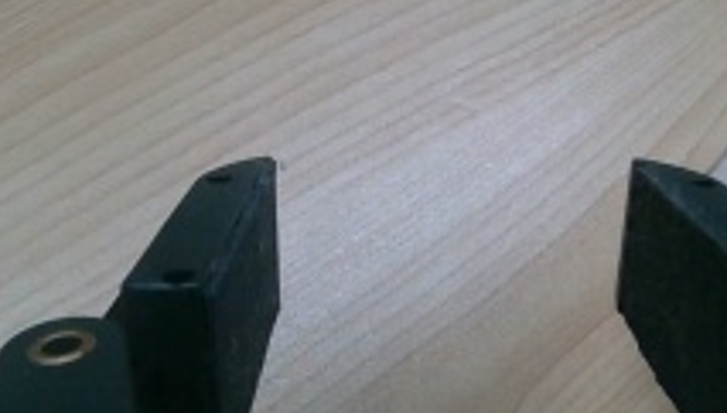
Looking through the camera, the spot at <250, 288> is about 4 inches away.
The spot at <534, 63> sits deeper in the scene than the spot at <353, 346>, by 2 inches.
distance from the spot at <534, 63> to the spot at <353, 346> is roughly 4 inches
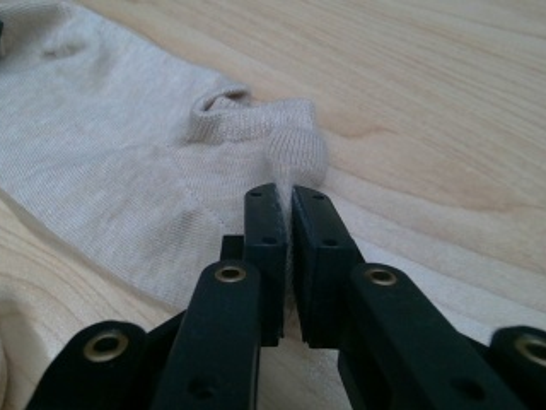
Looking through the camera, the spot at <435, 79> is about 6 inches away.
distance from the spot at <512, 303> to the spot at <12, 354> is roughly 6 inches
